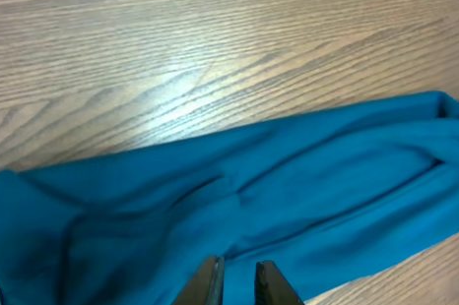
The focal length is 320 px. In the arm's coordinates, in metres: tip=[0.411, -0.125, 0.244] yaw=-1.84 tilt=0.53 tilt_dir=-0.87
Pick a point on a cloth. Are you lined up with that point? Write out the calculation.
Cloth: at (326, 191)
Spot straight below the gripper: (165, 187)
Error right in the image ≈ 0.189 m
Error up in the image ≈ -0.010 m
Image right, in the arm's axes = (cos(yaw), sin(yaw)) = (cos(-1.84), sin(-1.84)) = (-0.266, -0.964)
Image up, in the arm's axes = (-sin(yaw), cos(yaw)) = (0.964, -0.266)
Move = error right · image right + error up · image up = 0.189 · (-0.266, -0.964) + (-0.010) · (0.964, -0.266) = (-0.060, -0.180) m
Goal = tip + move = (0.411, -0.125) + (-0.060, -0.180) = (0.351, -0.305) m
Length of the move = √((-0.060)² + (-0.180)²) = 0.190 m
Lined up (within 0.02 m)? 0.190 ≥ 0.02, so no
